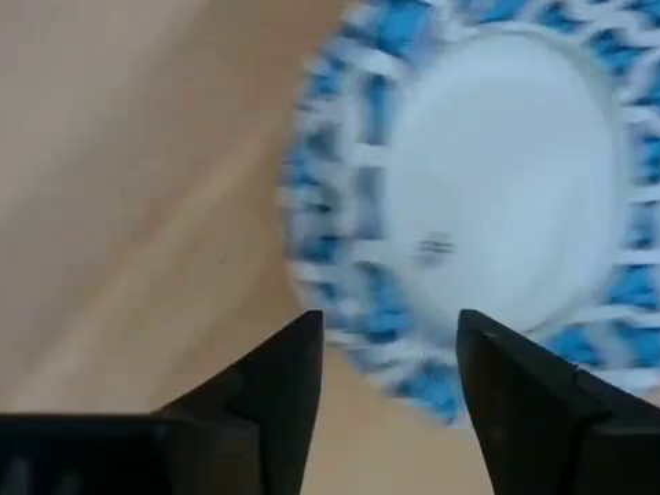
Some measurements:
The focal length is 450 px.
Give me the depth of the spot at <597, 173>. 0.208 meters from the camera.
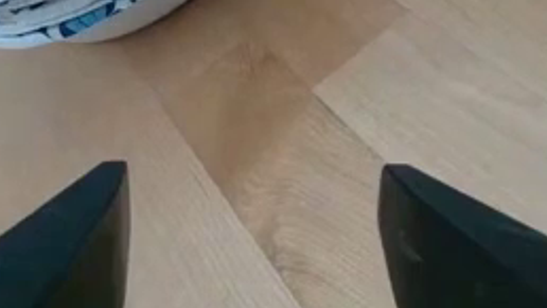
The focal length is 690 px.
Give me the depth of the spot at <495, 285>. 0.081 meters from the camera.
